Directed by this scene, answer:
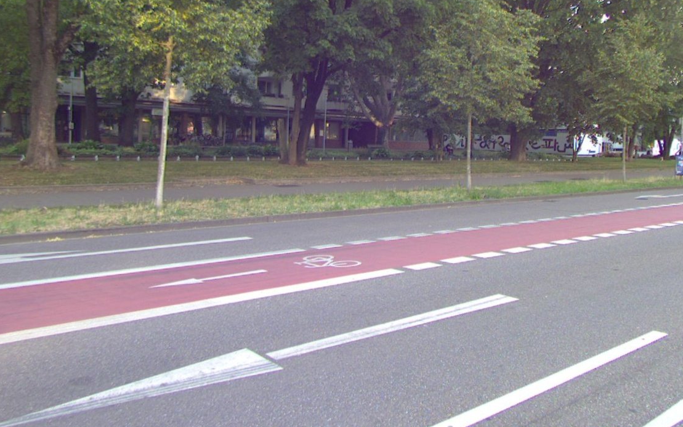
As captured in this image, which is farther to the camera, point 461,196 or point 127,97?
point 127,97

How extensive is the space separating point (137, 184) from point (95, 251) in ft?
26.9

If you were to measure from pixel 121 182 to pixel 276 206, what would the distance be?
507 centimetres

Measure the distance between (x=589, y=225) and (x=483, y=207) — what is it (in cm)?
378

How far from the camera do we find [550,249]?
909 centimetres

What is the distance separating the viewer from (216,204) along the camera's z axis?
13.6 meters

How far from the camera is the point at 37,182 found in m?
15.4

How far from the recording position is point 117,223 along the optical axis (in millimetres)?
10626

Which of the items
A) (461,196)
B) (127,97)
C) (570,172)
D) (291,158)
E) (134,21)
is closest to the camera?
(134,21)

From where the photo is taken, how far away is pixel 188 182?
17.4 metres

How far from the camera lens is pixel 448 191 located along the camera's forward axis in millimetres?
18610

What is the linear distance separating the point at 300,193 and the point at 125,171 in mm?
5688

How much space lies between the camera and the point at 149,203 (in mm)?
12993

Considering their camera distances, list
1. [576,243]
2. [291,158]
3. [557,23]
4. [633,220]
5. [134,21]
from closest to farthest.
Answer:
[576,243]
[134,21]
[633,220]
[291,158]
[557,23]

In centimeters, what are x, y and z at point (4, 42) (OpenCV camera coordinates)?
(-980, -475, 1724)

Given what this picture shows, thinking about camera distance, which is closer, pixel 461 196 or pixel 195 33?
pixel 195 33

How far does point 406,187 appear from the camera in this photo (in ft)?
64.2

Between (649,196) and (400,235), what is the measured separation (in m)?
12.9

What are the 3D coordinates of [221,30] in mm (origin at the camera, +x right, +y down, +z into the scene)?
(-2247, -3290, 11138)

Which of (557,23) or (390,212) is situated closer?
(390,212)

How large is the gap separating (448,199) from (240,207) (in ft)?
19.4

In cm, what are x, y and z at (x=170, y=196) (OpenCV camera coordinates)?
(-411, -40, 1462)

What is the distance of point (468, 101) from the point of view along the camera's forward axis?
60.3ft
